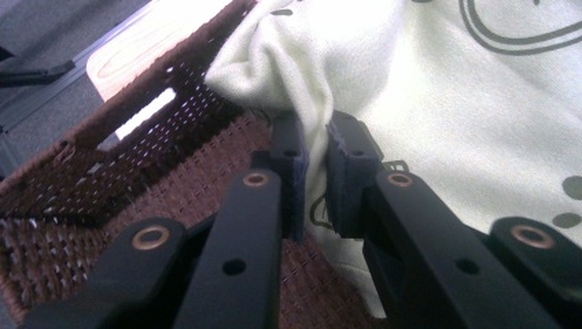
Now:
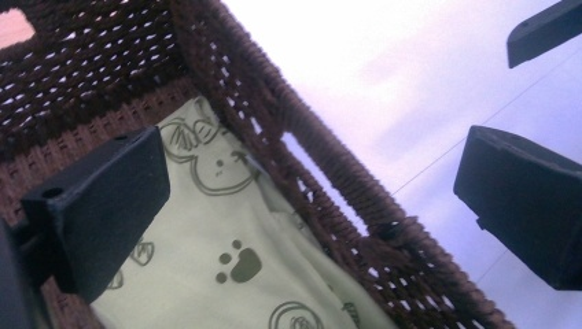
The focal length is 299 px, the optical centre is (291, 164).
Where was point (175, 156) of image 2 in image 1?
hidden
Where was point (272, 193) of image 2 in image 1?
hidden
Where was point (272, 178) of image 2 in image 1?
hidden
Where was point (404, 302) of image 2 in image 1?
hidden
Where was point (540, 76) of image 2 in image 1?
out of view
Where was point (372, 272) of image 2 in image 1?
hidden
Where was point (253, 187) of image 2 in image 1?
hidden
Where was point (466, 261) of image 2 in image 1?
hidden
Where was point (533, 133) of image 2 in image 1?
out of view
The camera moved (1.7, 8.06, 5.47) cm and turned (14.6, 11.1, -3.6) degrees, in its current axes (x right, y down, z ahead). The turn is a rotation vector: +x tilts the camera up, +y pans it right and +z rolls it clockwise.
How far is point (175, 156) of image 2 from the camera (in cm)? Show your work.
In image 1: hidden, so can't triangulate
Estimated depth ~ 21.2 cm
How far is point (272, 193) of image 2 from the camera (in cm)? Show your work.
In image 1: hidden, so can't triangulate
Estimated depth ~ 21.0 cm
